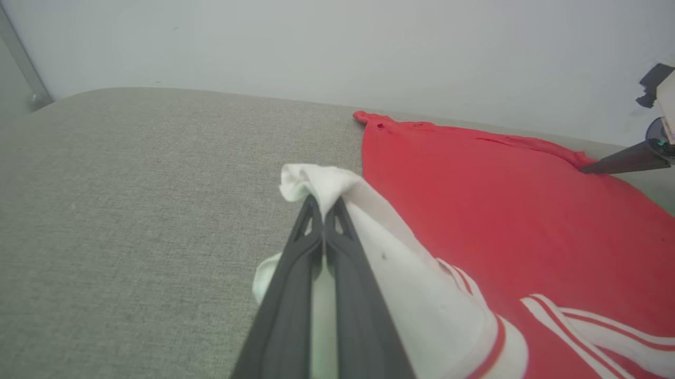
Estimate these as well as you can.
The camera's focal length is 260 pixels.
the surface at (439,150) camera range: 30.2 centimetres
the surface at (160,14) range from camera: 47.3 centimetres
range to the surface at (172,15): 47.4 centimetres
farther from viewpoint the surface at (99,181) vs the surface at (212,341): The surface at (99,181)
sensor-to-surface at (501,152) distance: 31.6 centimetres
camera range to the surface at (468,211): 23.0 centimetres
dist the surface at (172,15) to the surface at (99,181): 42.9 centimetres
